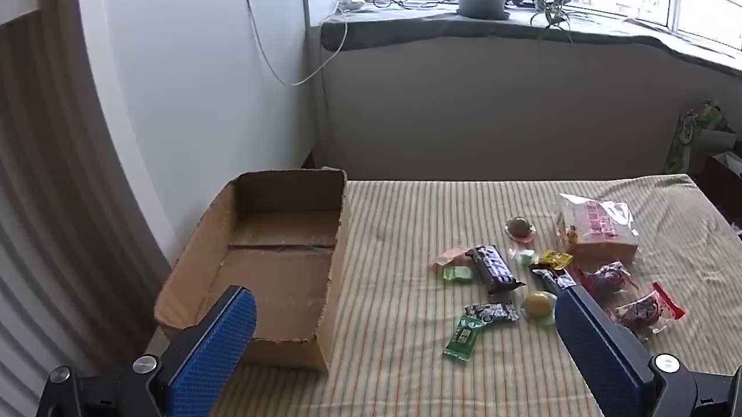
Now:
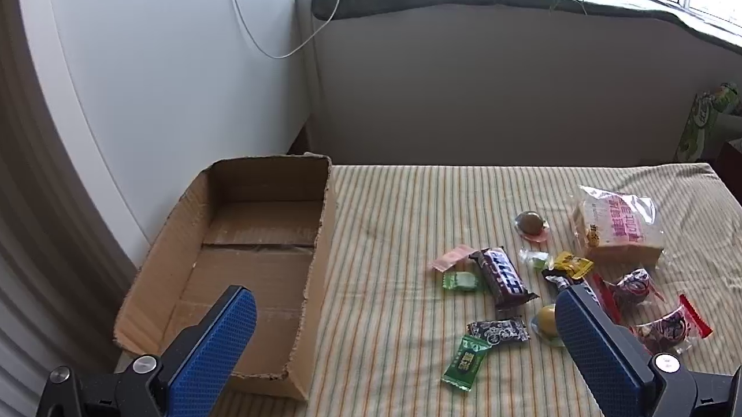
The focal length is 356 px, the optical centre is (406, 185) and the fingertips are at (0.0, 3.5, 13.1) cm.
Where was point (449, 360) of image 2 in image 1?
[449, 336]
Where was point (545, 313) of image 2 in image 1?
[531, 298]
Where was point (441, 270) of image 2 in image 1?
[441, 264]
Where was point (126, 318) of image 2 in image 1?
[164, 303]
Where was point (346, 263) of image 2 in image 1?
[359, 260]
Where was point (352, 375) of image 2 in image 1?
[366, 350]
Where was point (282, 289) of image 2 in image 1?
[302, 282]
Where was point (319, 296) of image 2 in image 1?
[337, 286]
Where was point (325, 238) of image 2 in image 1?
[342, 238]
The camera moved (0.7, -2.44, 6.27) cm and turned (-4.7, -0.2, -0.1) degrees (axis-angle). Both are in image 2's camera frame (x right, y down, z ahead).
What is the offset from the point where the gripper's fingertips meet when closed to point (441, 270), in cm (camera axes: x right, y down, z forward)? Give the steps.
Match in image 1: (441, 264)
Lens distortion: small
With the camera's turn undone = (441, 264) rotated by (4.7, 0.2, 0.1) degrees = (442, 234)
Shift in y = 234 - 270 = -36 px
Pixels from centre = 234 - 185 = 49 px
Depth = (focal length * move down - pixels from centre * move ahead) / shift = (356 * (-2.44) - 49 * 6.27) / (-36) = (-868.64 - 307.23) / (-36) = -1175.87 / (-36) = 32.7 cm
Right of the camera ≈ 3.3 cm
Down from the camera ≈ 8.0 cm
Offset = (right, down, depth) - fingertips = (3.3, 8.0, 32.7) - (0.0, 3.5, 13.1) = (3.3, 4.5, 19.6) cm
If I closed now, would that point be between the fingertips? no
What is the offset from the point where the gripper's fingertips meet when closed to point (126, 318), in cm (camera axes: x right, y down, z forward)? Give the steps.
Match in image 1: (164, 303)
Lens distortion: too large to triangulate
Depth by eye ≈ 21.8 cm
Right of the camera ≈ -23.9 cm
Down from the camera ≈ 11.4 cm
Offset = (right, down, depth) - fingertips = (-23.9, 11.4, 21.8) - (0.0, 3.5, 13.1) = (-23.9, 7.9, 8.7) cm
If I closed now, would that point be between the fingertips? no
